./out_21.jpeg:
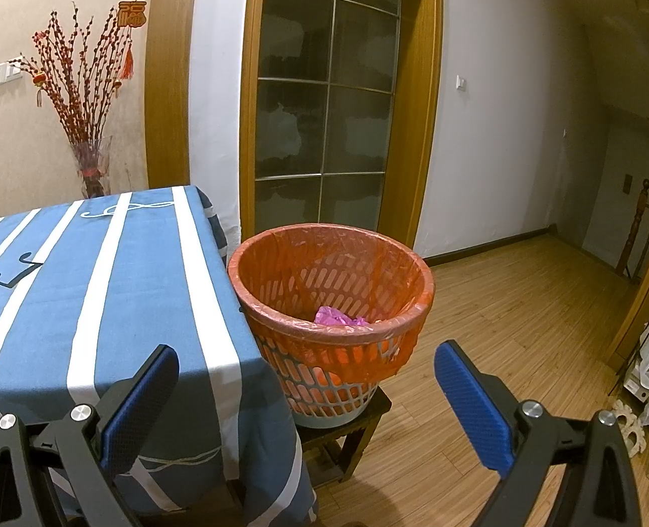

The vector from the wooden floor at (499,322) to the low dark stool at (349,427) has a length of 143.7 cm.
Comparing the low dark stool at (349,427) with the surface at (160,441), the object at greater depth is the low dark stool at (349,427).
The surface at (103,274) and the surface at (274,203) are 133.8 cm apart.
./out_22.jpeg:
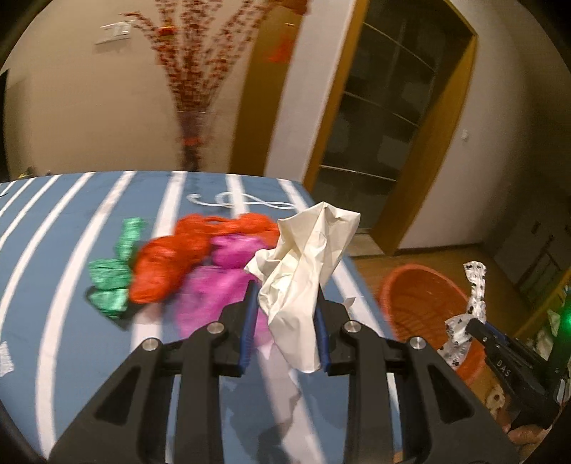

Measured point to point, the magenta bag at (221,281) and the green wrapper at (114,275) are 13.3 cm apart.
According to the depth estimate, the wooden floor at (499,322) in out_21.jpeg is 156.3 cm from the camera.
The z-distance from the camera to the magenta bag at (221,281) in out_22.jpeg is 21.6 cm.
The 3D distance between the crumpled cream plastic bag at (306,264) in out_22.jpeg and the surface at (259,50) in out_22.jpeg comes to 88.2 cm.
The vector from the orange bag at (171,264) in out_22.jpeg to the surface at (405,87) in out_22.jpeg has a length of 168.4 cm.
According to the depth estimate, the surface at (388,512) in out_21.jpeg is 69.0 cm from the camera.
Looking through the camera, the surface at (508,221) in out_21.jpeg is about 242.4 cm away.
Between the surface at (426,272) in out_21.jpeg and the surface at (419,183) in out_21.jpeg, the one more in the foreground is the surface at (426,272) in out_21.jpeg.
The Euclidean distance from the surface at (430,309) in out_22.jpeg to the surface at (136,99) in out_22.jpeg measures 119.9 cm.
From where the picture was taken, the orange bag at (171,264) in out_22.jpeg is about 21.7 cm away.
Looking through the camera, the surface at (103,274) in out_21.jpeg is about 33.0 cm away.
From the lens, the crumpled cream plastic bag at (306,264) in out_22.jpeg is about 10.3 cm away.
